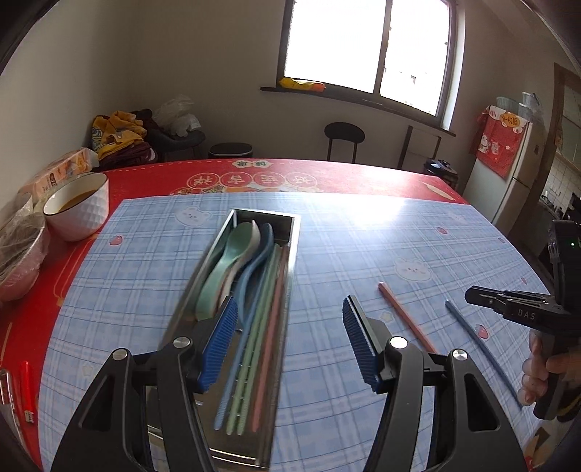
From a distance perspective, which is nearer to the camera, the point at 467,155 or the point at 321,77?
the point at 321,77

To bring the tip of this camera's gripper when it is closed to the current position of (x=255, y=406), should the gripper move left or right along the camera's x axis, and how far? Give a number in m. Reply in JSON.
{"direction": "left", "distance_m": 0.028}

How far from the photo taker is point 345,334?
0.695ft

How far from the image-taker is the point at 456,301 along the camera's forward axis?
0.826ft

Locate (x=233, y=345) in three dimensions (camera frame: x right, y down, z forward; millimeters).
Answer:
(-52, 98, 190)

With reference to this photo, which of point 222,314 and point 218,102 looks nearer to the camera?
point 222,314

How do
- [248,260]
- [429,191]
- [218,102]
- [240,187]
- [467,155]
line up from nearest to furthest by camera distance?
1. [248,260]
2. [240,187]
3. [429,191]
4. [218,102]
5. [467,155]

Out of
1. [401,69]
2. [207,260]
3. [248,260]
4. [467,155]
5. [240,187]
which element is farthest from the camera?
[467,155]

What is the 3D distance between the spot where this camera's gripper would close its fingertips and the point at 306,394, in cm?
10.2

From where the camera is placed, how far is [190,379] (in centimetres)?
6.0

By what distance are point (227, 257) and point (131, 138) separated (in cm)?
73.2

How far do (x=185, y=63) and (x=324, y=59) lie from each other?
833 mm

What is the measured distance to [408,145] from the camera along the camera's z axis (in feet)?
4.49

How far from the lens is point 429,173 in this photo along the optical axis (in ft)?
3.94

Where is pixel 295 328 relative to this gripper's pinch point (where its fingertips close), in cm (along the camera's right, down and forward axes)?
(0.7, 5.2, 8.3)

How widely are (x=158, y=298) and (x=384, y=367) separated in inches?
9.28

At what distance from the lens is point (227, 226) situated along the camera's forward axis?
0.888 feet

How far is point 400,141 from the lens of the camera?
1351 mm

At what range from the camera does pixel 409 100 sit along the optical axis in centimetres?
127.6

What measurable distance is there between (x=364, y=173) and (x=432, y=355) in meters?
0.60

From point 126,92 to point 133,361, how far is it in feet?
4.49

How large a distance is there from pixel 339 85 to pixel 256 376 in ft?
5.03

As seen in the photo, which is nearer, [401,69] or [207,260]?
[207,260]

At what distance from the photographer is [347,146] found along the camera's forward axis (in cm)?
127.4

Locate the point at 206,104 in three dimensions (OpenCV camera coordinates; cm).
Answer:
(-44.7, -74.7, 99.7)

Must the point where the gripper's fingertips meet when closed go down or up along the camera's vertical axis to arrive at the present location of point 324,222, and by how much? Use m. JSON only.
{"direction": "up", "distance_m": 0.067}

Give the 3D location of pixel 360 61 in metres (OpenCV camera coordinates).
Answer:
(0.478, -1.197, 1.067)
